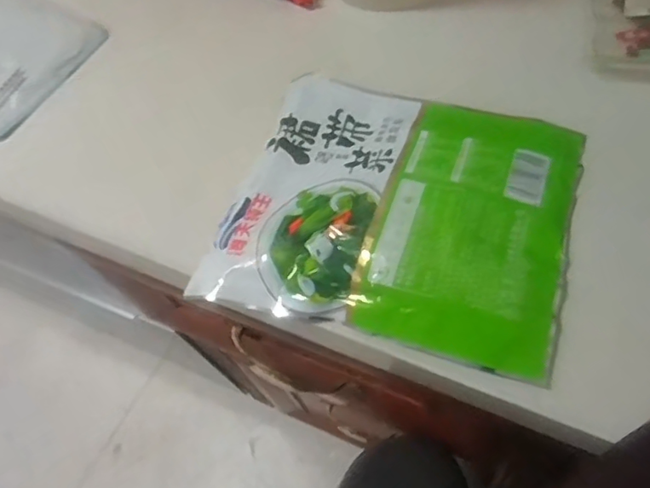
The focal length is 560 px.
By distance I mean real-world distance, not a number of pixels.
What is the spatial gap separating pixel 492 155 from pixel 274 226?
140 mm

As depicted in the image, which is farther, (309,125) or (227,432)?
(227,432)

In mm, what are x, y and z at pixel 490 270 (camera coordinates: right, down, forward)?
(93, 15, 305)

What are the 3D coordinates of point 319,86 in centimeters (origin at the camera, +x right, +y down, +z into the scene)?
(-0.2, -11.2, 40.3)

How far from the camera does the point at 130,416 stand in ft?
4.064

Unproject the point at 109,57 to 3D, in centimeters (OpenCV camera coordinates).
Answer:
(-16.7, -14.9, 47.7)

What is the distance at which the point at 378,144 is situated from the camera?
1.220 ft

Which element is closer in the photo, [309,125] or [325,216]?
[325,216]

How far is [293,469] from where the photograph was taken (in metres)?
1.135

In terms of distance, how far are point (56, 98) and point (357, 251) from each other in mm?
286

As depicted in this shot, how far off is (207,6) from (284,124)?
0.166 meters

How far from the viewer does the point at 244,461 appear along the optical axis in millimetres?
1156

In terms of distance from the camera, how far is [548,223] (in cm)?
31.8

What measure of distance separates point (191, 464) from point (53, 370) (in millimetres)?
414

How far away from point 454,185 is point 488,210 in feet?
0.083

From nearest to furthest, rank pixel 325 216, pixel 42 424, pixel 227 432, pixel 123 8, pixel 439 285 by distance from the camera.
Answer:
pixel 439 285 → pixel 325 216 → pixel 123 8 → pixel 227 432 → pixel 42 424

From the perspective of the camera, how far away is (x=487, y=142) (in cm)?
34.7

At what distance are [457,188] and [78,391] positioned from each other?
122.1cm

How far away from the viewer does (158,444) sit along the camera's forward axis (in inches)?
47.41

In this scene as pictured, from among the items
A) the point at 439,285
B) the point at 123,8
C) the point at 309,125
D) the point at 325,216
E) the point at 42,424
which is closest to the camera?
the point at 439,285

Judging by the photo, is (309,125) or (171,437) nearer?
(309,125)

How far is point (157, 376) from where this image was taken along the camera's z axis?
1.229 meters

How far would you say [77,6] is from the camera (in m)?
0.504
